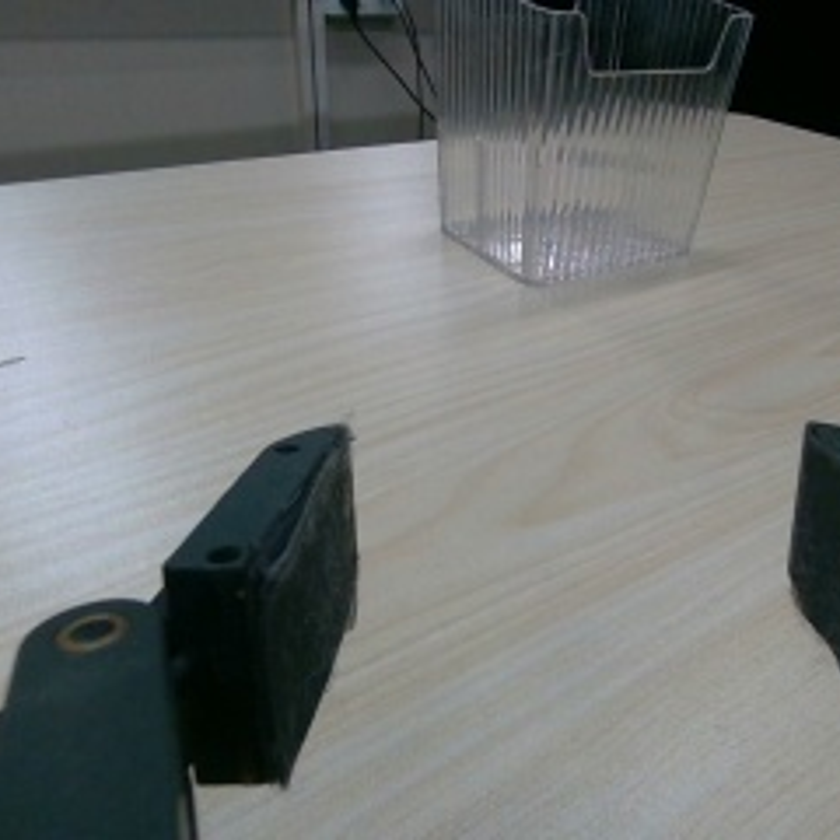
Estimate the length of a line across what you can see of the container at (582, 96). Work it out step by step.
Actual size ≈ 12.0 cm
Edges: (439, 141), (715, 141)
Apparent size = 715 − 439 = 276 px
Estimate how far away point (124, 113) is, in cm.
126.7
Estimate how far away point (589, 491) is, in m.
0.207
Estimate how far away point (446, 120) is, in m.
0.329
